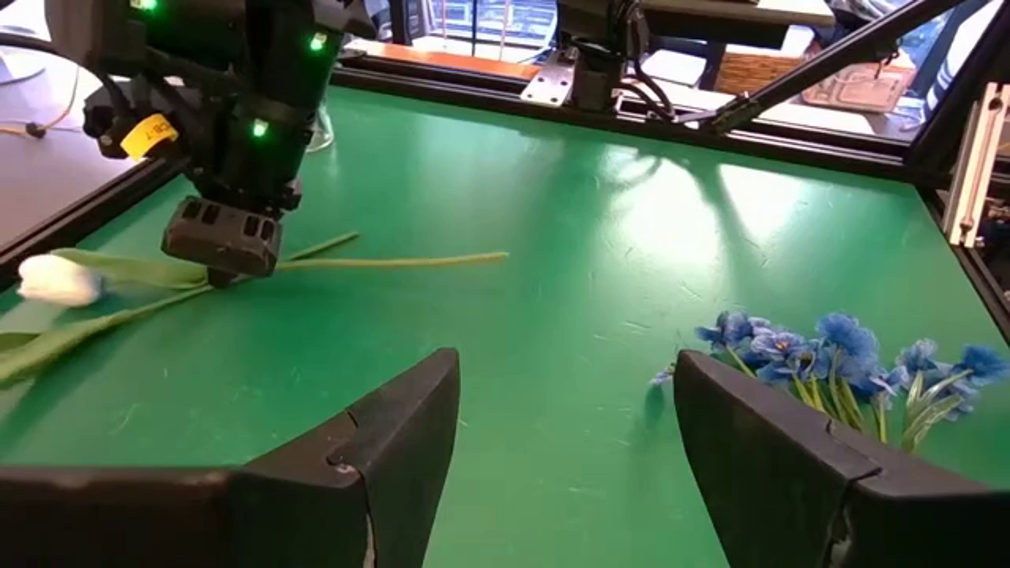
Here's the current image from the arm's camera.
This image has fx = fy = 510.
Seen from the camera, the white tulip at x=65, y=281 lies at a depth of 34 centimetres.
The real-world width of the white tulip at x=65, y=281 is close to 3 centimetres.
